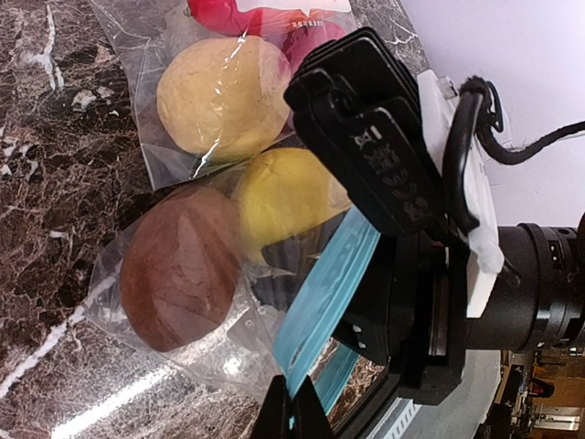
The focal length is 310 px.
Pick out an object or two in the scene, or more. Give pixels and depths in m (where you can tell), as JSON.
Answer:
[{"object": "brown food", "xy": [178, 269], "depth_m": 0.121}, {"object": "clear zip-top bag", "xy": [228, 351]}]

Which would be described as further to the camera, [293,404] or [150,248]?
[150,248]

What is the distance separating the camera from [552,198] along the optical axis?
51.0 cm

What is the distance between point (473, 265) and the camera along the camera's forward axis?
98 millimetres

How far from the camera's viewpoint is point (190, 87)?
142 mm

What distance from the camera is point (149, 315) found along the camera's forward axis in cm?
11.6

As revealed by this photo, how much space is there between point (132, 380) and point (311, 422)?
0.468 ft

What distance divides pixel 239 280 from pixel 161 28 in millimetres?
191

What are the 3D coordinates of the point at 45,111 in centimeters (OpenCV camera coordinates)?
(-14.0, -6.4, 13.9)

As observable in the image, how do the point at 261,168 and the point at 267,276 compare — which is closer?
the point at 267,276

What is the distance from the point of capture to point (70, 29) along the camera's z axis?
14.6 centimetres

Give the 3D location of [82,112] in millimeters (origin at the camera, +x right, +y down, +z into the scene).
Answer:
(-121, -65, 154)

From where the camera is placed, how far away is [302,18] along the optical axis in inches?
6.25

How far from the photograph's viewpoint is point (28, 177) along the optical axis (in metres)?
0.13

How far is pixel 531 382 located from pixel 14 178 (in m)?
4.68

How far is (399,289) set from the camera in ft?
0.35

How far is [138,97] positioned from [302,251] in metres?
0.14
